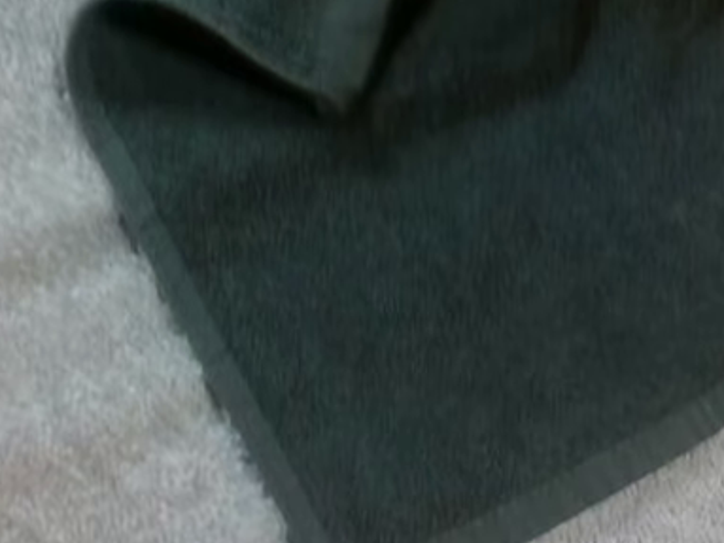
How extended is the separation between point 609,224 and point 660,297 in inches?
1.09

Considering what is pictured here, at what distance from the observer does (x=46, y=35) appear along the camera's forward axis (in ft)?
1.08

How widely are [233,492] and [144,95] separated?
0.11 m

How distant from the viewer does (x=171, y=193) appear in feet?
1.06

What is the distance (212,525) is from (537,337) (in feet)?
0.35

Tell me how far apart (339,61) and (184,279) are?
0.08 metres

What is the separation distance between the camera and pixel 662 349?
34.4 centimetres

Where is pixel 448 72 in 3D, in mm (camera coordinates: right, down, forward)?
(26, -60, 352)

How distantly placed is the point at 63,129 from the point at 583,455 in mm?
171

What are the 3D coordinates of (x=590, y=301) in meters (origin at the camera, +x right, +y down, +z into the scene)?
(0.069, 0.009, 0.343)

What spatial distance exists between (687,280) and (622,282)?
0.87 inches

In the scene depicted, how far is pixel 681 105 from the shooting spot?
36.6 cm

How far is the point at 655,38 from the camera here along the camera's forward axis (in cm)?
37.0

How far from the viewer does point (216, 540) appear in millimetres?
303

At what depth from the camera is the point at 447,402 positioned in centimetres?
32.6

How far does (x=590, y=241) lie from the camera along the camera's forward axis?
34.9 centimetres

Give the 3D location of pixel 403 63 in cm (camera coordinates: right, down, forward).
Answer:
(1.3, -6.3, 34.9)

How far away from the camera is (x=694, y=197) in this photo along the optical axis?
360 mm
